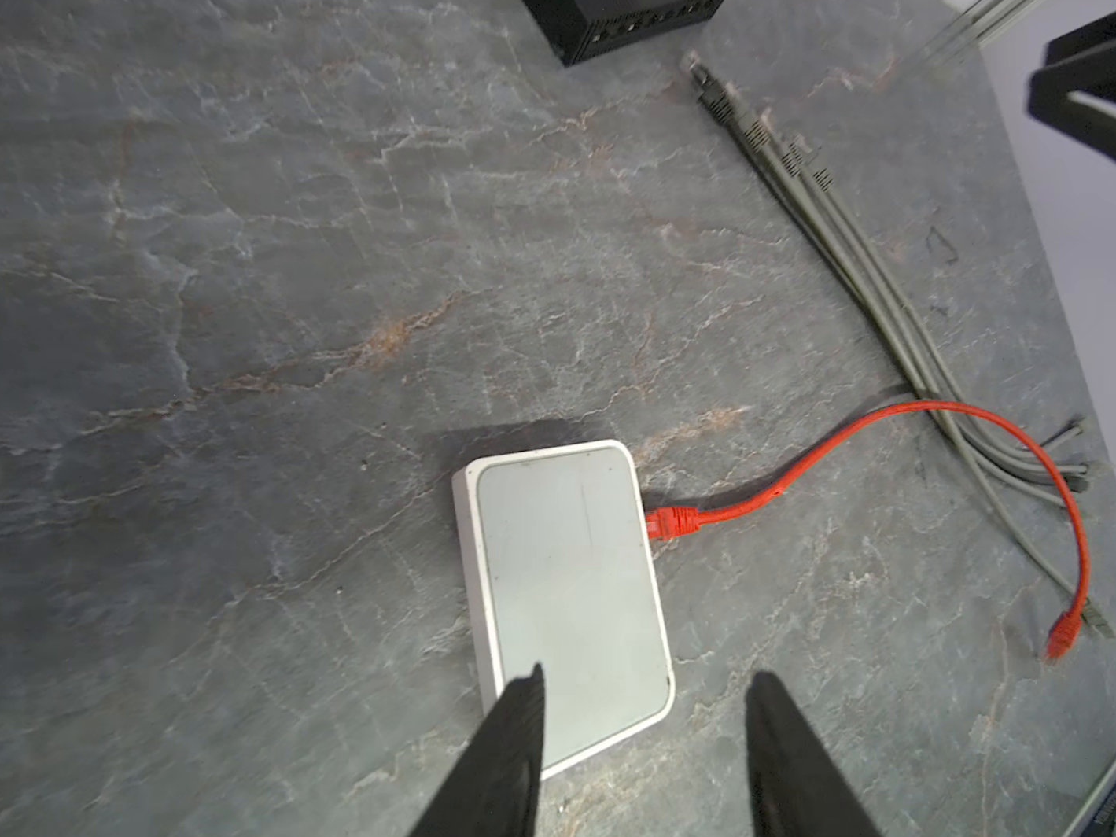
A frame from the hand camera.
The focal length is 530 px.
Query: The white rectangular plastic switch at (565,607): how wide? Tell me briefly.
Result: Maybe 7.2 cm.
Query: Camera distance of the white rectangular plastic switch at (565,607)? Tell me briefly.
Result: 19.6 cm or so.
